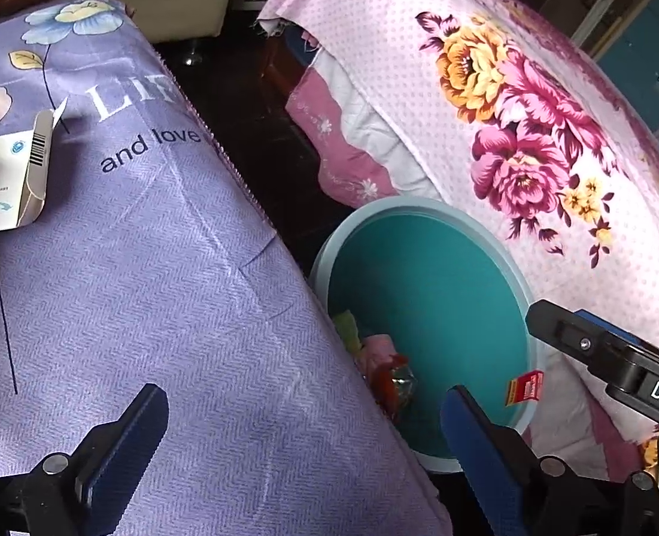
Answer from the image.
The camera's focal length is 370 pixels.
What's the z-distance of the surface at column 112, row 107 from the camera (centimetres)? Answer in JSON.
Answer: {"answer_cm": 18.9}
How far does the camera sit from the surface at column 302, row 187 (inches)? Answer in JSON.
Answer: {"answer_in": 35.8}
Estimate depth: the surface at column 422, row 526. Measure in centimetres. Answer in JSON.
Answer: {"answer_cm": 14.6}
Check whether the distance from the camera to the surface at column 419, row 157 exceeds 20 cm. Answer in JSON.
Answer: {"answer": true}
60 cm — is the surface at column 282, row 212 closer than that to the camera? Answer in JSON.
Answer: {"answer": false}
